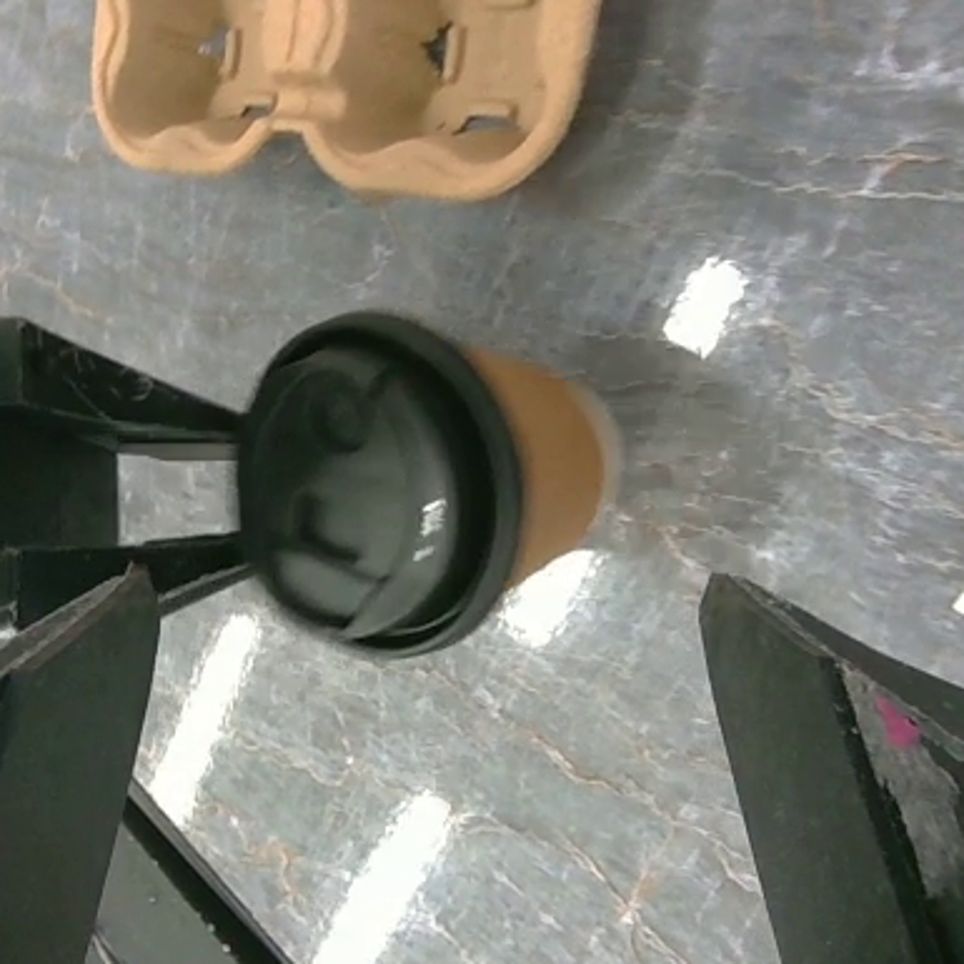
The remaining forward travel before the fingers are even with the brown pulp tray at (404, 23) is 0.24m.
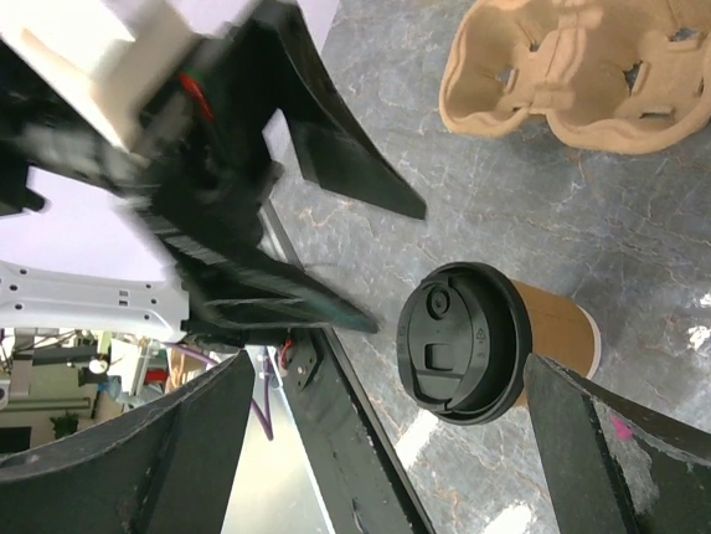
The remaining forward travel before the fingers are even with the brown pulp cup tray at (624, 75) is 0.22m.
